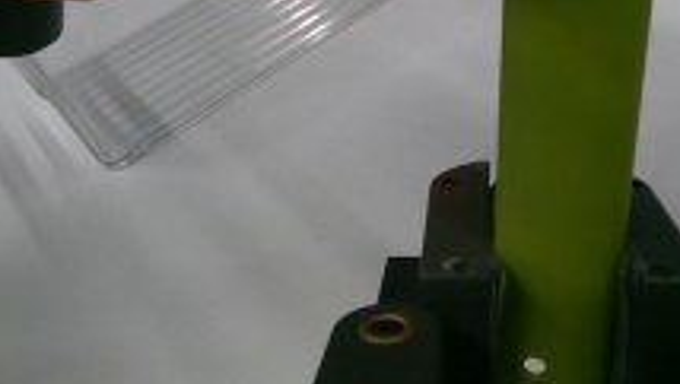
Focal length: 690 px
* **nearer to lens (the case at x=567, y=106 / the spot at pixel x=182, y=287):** The case at x=567, y=106.
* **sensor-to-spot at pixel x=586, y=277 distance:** 7.6 centimeters.
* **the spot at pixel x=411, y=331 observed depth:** 7.0 centimeters.
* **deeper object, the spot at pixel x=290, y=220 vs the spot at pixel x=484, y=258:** The spot at pixel x=290, y=220.
